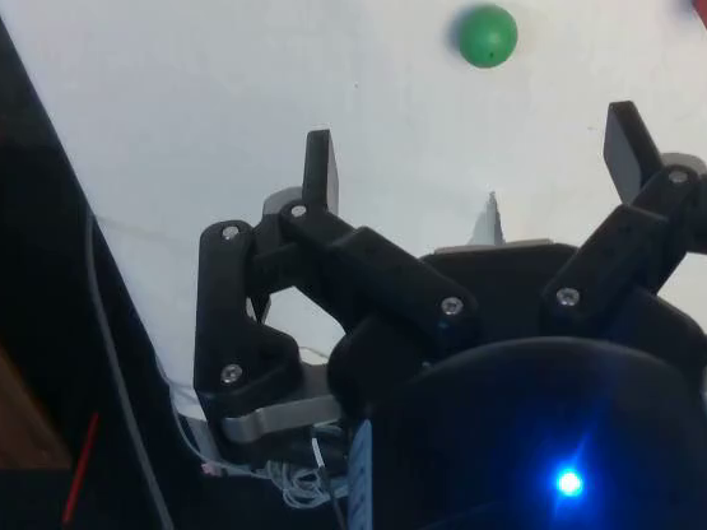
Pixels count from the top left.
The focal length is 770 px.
The width of the green ball is 4.2 cm.
